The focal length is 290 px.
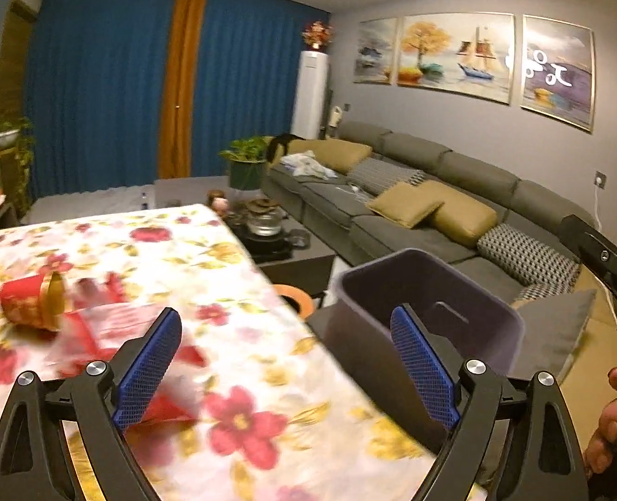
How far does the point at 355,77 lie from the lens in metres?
2.750

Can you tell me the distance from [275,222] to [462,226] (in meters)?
1.150

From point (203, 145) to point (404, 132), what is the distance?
84.86 inches

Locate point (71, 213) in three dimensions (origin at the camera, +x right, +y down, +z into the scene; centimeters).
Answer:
(-213.9, -30.2, 188.1)

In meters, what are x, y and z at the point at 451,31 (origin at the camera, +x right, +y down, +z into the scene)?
(1.275, -1.816, 1.631)

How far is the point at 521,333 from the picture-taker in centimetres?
29.0

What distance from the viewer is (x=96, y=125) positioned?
6.941ft

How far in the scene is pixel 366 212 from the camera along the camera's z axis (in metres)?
1.795

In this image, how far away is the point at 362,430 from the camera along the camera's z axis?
20.6cm

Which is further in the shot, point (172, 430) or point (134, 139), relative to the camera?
point (134, 139)

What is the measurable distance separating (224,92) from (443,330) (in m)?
3.193

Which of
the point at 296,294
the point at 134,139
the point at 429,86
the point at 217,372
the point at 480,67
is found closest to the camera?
the point at 217,372

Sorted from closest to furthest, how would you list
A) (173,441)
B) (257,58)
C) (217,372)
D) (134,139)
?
(173,441), (217,372), (134,139), (257,58)

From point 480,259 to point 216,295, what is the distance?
5.035ft

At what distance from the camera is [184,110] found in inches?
101.22

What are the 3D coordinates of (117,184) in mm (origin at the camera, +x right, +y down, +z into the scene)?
(-2087, -706, 2535)

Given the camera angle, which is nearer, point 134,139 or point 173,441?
point 173,441

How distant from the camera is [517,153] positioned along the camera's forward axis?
152.2 centimetres

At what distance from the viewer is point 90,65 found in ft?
5.751

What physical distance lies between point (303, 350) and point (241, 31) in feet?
11.236

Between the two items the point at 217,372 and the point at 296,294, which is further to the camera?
the point at 296,294

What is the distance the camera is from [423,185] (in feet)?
5.959

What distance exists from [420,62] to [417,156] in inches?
36.89
